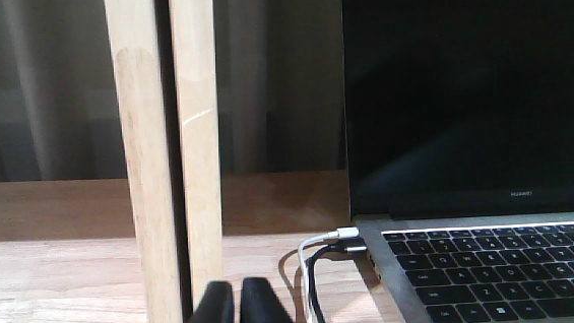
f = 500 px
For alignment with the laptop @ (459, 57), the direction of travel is right.
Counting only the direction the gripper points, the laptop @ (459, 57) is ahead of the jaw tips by 35.1 cm.
